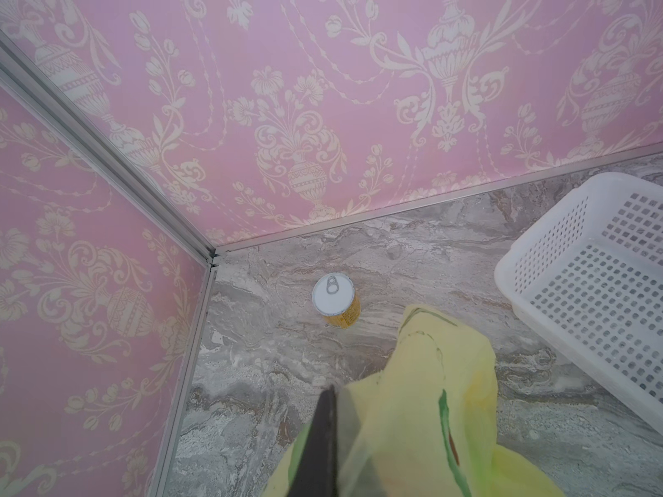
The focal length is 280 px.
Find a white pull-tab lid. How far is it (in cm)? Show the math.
Pixel: (334, 296)
Opposite edges: (317, 310), (349, 278)
Size in pixels = sqrt((349 - 317)^2 + (310 - 278)^2) = 45 px
True size: about 7.4 cm
Depth = focal length * true size / size in pixels = 280 * 7.4 / 45 = 46.0 cm
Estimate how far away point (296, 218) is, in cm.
67.0
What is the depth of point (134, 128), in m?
0.49
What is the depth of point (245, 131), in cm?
49.9
